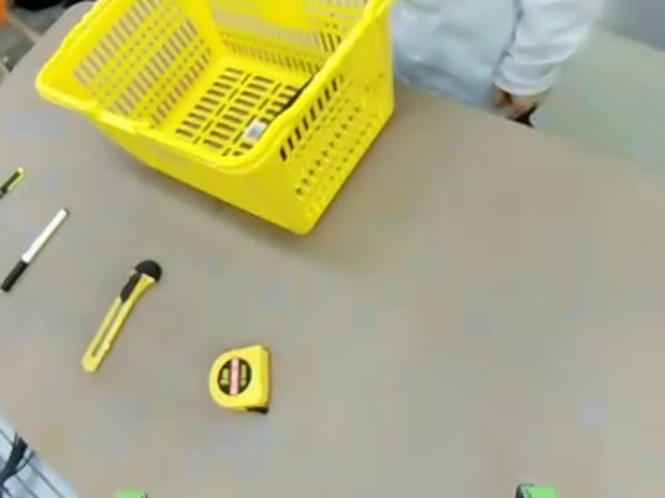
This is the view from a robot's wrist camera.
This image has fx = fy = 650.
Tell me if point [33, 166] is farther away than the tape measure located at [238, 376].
Yes

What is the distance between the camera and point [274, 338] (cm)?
65.3 cm

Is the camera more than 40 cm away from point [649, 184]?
Yes

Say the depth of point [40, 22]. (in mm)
2851 mm

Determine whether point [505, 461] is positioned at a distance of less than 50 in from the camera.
Yes

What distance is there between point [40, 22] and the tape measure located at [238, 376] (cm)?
287.8 cm

